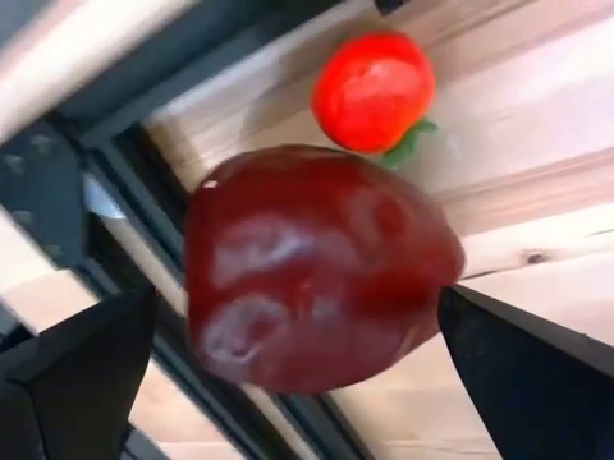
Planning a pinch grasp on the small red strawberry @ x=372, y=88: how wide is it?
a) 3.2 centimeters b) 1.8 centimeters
a
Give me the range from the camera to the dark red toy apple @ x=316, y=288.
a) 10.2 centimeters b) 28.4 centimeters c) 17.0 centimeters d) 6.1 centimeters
a
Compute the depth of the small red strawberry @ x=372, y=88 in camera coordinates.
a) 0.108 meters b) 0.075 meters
a
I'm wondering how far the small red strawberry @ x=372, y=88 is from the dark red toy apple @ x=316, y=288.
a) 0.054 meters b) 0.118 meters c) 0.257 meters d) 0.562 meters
a
